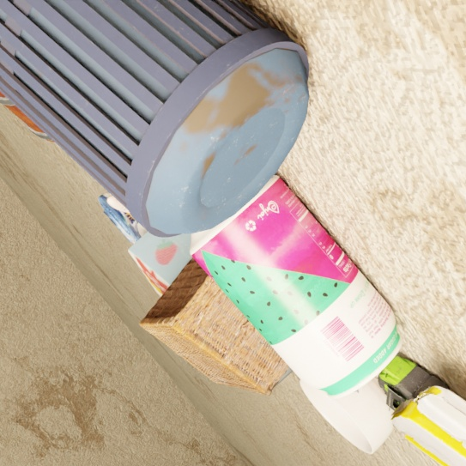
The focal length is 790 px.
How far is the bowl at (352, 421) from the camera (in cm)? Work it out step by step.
Edge pixels: (300, 380), (373, 453)
Actual size ~ 10.5 cm
Size in pixels = sqrt((373 - 300)**2 + (453 - 380)**2) = 103 px
Distance from the camera = focal length * actual size / size in pixels = 790 * 10.5 / 103 = 80.5 cm
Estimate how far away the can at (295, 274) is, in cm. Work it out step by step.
Edge pixels: (237, 214), (376, 376)
Actual size ~ 16.3 cm
Size in pixels = sqrt((376 - 237)**2 + (376 - 214)**2) = 213 px
Distance from the camera = focal length * actual size / size in pixels = 790 * 16.3 / 213 = 60.5 cm
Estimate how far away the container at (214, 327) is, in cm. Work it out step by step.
Edge pixels: (165, 291), (279, 382)
Actual size ~ 14.5 cm
Size in pixels = sqrt((279 - 165)**2 + (382 - 291)**2) = 146 px
Distance from the camera = focal length * actual size / size in pixels = 790 * 14.5 / 146 = 78.5 cm
